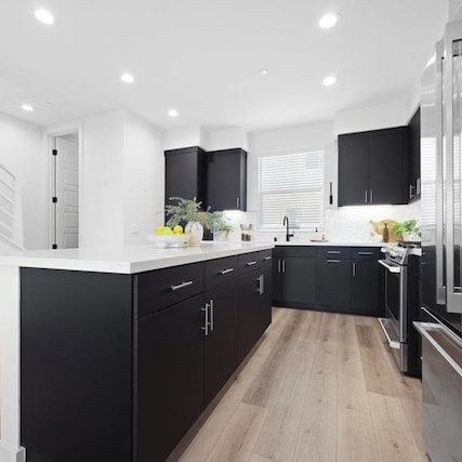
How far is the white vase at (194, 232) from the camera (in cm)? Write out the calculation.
Opposite edges: (194, 221), (194, 246)
Actual size ≈ 20.2 cm
Size in the image = 246 − 221 = 25 px
Focal length ≈ 290 px
Depth = focal length × actual size ÷ size in the image = 290 × 20.2 ÷ 25 = 234.3 cm
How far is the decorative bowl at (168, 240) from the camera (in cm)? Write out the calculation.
Opposite edges: (148, 240), (189, 239)
Actual size ≈ 27.9 cm
Size in the image = √((189 − 148)² + (240 − 239)²) = 41 px
Depth = focal length × actual size ÷ size in the image = 290 × 27.9 ÷ 41 = 197.3 cm
